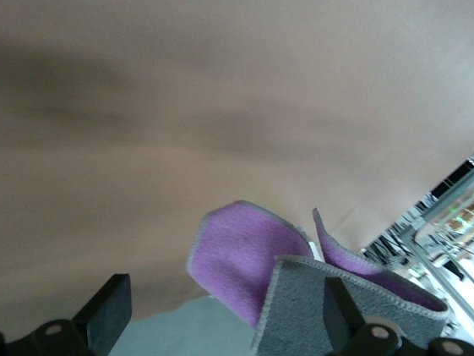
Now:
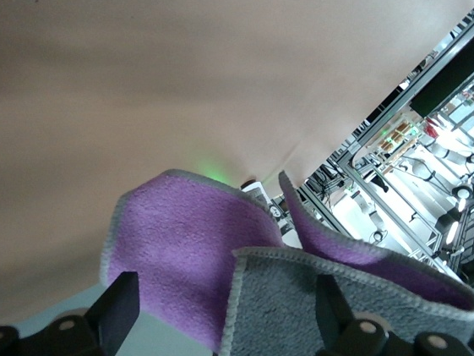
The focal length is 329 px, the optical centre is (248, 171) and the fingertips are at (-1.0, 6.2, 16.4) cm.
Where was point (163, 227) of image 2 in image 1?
[230, 236]
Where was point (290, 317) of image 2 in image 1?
[309, 306]
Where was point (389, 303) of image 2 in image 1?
[379, 301]
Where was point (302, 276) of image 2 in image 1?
[320, 278]
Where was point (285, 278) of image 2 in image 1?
[308, 278]
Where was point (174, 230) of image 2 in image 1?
[237, 240]
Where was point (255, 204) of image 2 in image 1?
[296, 231]
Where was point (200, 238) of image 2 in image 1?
[254, 247]
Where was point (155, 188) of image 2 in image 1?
[228, 211]
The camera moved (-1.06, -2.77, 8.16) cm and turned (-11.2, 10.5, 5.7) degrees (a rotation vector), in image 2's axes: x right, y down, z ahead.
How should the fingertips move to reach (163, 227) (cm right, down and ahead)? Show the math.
Same point in image 1: (230, 236)
Lens distortion: small
Without the rotation = (230, 236) rotated by (11.2, -10.5, -5.7) degrees = (173, 176)
Parallax in y = 176 - 227 = -51 px
Pixels from centre = 176 - 171 = 5 px
Depth = (focal length × move down - pixels from centre × move ahead) / parallax = (329 × (-2.77) - 5 × 8.16) / (-51) = (-911.33 - 40.8) / (-51) = -952.13 / (-51) = 18.7 cm
Right of the camera = (x - centre x) × depth / focal length = (163 - 248) × 18.7 / 329 = -4.8 cm
Down from the camera = (y - centre y) × depth / focal length = (227 - 171) × 18.7 / 329 = 3.2 cm
From the fingertips = (right, down, depth) - fingertips = (-4.8, 3.2, 18.7) - (-1.0, 6.2, 16.4) = (-3.8, -3.0, 2.3) cm
If I closed now, would that point be between the fingertips? no
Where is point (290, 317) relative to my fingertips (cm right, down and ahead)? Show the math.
Same point in image 1: (309, 306)
Lens distortion: small
Without the rotation = (309, 306) rotated by (11.2, -10.5, -5.7) degrees = (255, 231)
Parallax in y = 231 - 317 = -86 px
Pixels from centre = 231 - 171 = 60 px
Depth = (focal length × move down - pixels from centre × move ahead) / parallax = (329 × (-2.77) - 60 × 8.16) / (-86) = (-911.33 - 489.6) / (-86) = -1400.93 / (-86) = 16.3 cm
Right of the camera = (x - centre x) × depth / focal length = (290 - 248) × 16.3 / 329 = 2.1 cm
Down from the camera = (y - centre y) × depth / focal length = (317 - 171) × 16.3 / 329 = 7.2 cm
From the fingertips = (right, down, depth) - fingertips = (2.1, 7.2, 16.3) - (-1.0, 6.2, 16.4) = (3.1, 1.0, -0.1) cm
If I closed now, would that point be between the fingertips? maybe
